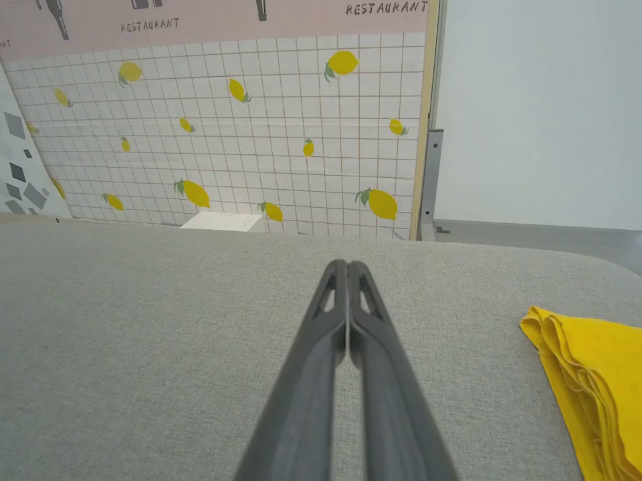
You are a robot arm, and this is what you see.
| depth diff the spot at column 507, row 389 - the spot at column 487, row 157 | -27.2 inches. |
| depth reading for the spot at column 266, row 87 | 32.5 inches. |
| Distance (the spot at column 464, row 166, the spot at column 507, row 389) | 33.1 inches. |
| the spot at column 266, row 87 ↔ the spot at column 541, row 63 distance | 27.0 inches. |
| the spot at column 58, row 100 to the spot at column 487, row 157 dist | 50.4 inches. |
